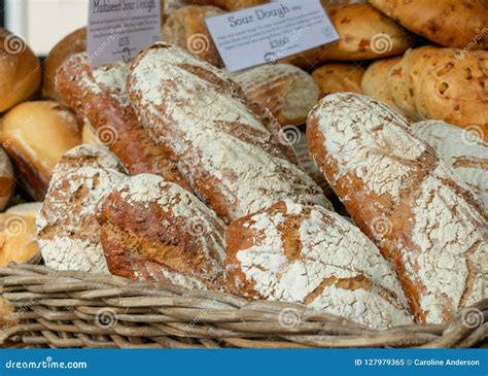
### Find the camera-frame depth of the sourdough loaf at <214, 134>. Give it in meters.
1.188 meters

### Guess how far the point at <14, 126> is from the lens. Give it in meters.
1.475 meters

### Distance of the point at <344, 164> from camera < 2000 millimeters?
Yes

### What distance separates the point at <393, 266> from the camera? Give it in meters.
1.085 meters

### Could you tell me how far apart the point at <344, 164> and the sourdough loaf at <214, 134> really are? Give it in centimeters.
15.0 centimeters

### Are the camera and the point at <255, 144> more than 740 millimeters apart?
Yes

